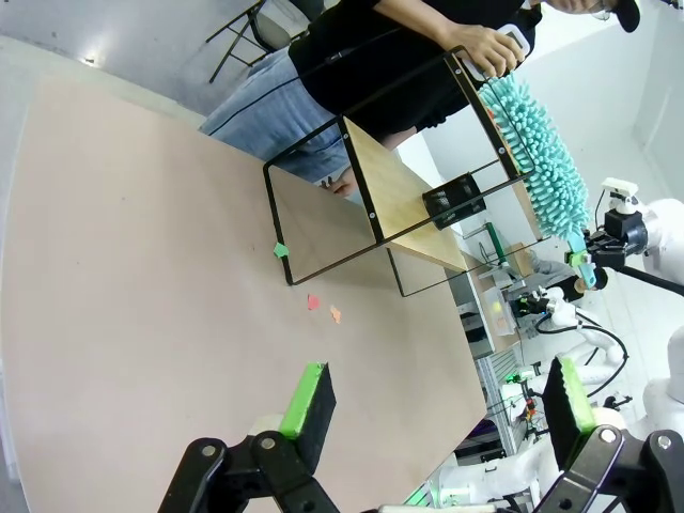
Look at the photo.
[INFO] pixel column 261, row 196 observed depth (cm): 59.0
[INFO] extra camera distance pixel column 504, row 120 compared to pixel column 92, row 309 (cm): 18.5
[INFO] camera range to pixel column 109, row 89 (cm): 122.2
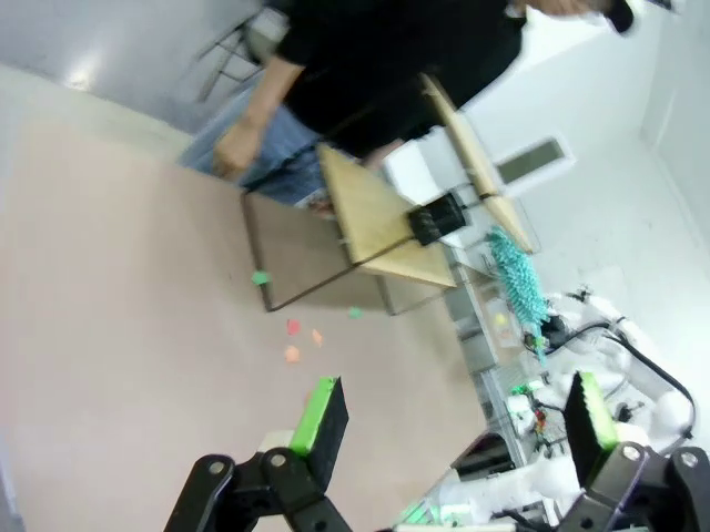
[INFO] the shelf at pixel column 389, row 223 observed depth (cm): 68.1
[INFO] extra camera distance pixel column 666, row 259 compared to pixel column 388, row 195 (cm): 179.1
[INFO] camera range to pixel column 117, row 514 (cm): 27.6
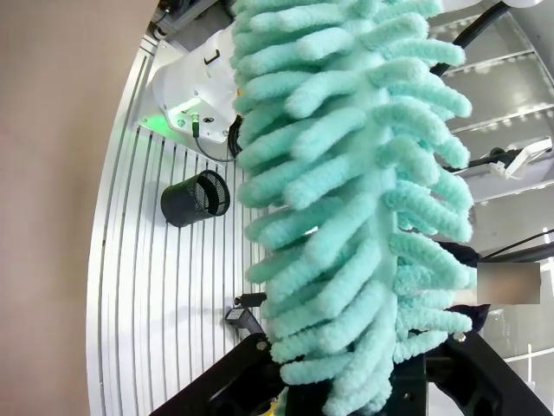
[INFO] pixel column 25, row 112 observed depth (cm): 23.6
[INFO] extra camera distance pixel column 114, row 40 compared to pixel column 35, row 230 (cm): 10.1
[INFO] camera range to pixel column 17, row 191 (cm): 22.6
